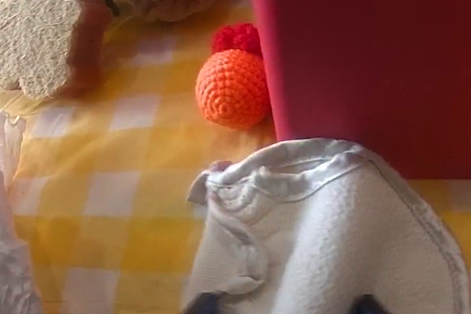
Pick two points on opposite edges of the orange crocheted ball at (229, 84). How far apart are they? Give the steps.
Physical size ≈ 3.8 cm
Edges: (224, 50), (237, 129)
Size in the image = √((237 − 224)² + (129 − 50)²) = 80 px
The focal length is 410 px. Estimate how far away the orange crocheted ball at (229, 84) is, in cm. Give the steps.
Depth = focal length × physical size / size in the image = 410 × 3.8 / 80 = 19.5 cm
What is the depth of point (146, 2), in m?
0.23
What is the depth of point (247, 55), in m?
0.18
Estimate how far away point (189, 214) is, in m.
0.18
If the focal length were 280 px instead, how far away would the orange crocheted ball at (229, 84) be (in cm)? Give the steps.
Depth = focal length × physical size / size in the image = 280 × 3.8 / 80 = 13.3 cm
